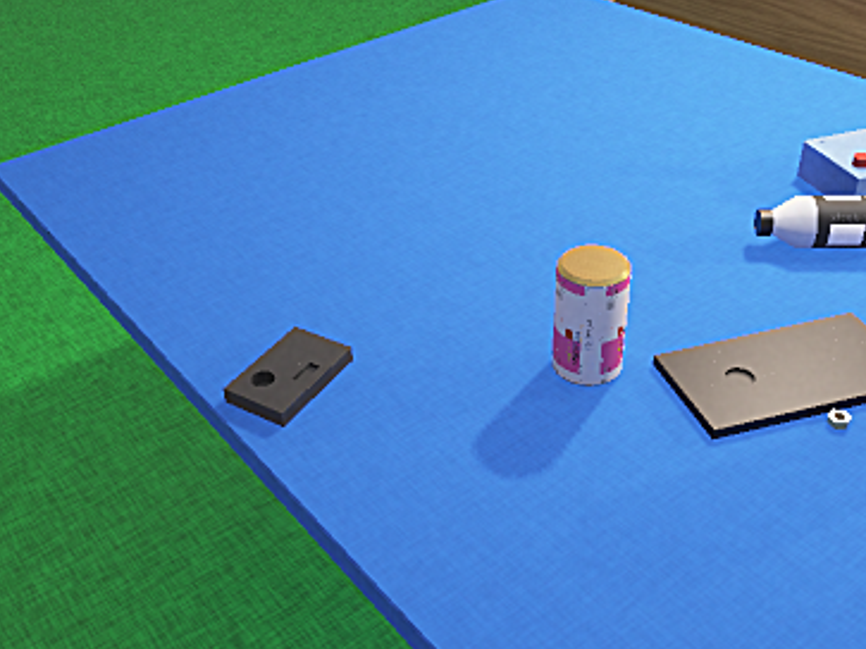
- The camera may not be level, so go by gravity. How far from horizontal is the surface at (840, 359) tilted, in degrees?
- ~0 deg
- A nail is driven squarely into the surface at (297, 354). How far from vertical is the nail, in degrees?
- ~1 deg
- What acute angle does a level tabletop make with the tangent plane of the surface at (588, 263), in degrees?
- ~0 deg
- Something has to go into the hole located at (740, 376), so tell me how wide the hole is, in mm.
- ~27 mm
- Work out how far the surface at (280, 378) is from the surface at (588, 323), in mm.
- ~295 mm
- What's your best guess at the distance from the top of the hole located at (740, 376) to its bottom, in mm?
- ~4 mm
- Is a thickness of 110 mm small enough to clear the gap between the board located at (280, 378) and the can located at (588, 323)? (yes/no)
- yes
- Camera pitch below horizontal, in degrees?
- ~37 deg
